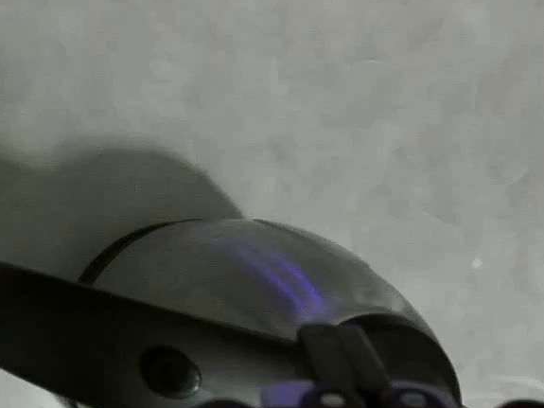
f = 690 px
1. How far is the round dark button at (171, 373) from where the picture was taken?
21.2 centimetres
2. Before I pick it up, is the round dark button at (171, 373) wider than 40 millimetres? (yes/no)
No
